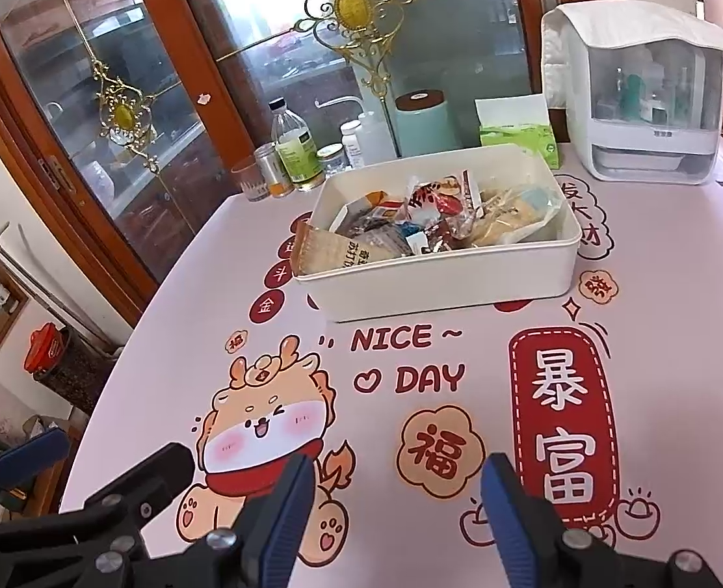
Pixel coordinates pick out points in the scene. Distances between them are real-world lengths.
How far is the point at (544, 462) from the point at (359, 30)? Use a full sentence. The 3D distance between the point at (544, 462) and the point at (359, 30) comes to 73.3 cm.
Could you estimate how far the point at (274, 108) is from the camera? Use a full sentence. The point at (274, 108) is at a depth of 68.0 cm.
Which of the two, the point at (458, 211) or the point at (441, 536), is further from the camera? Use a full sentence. From the camera's viewpoint, the farther of the point at (458, 211) and the point at (441, 536) is the point at (458, 211).
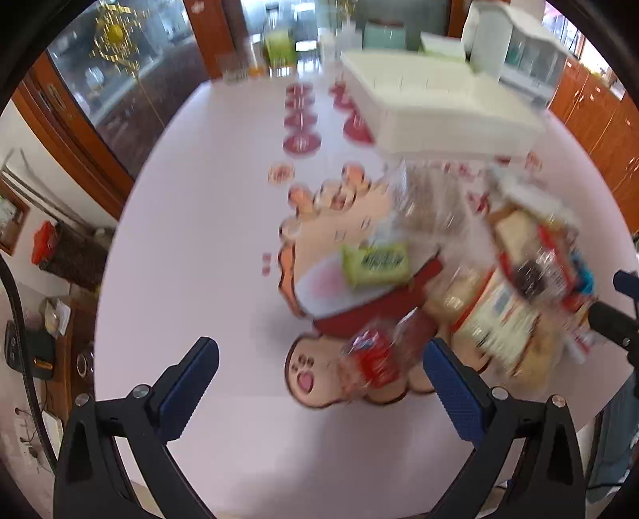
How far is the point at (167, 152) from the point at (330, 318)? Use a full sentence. The 3D distance between the point at (167, 152) and the point at (330, 318) comes to 41.7 cm.
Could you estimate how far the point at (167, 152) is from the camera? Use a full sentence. The point at (167, 152) is at a depth of 35.7 cm.
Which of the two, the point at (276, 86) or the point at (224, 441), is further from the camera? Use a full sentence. From the camera's viewpoint, the farther of the point at (276, 86) and the point at (224, 441) is the point at (276, 86).
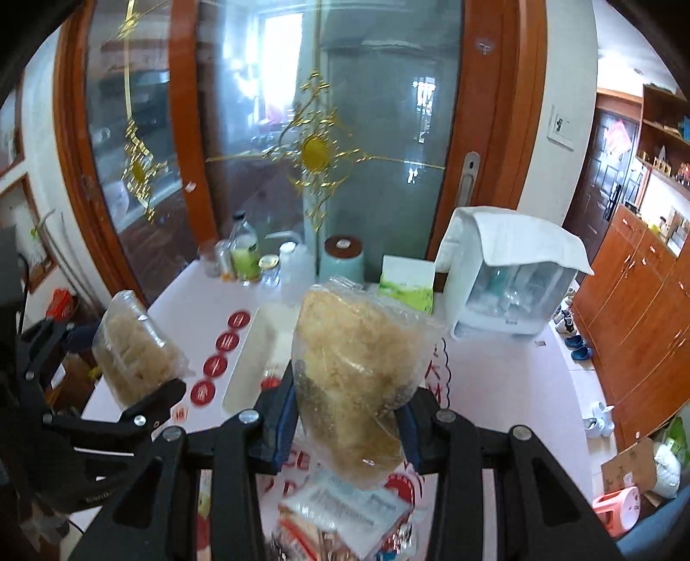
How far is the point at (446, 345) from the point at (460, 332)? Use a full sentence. The 3D distance between the point at (446, 345) and the point at (460, 332) comes to 4.2 cm.
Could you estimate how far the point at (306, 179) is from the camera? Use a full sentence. The point at (306, 179) is at a depth of 56.2 cm.
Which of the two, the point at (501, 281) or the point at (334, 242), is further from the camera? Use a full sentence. From the camera's viewpoint, the farther of the point at (501, 281) and the point at (334, 242) is the point at (334, 242).
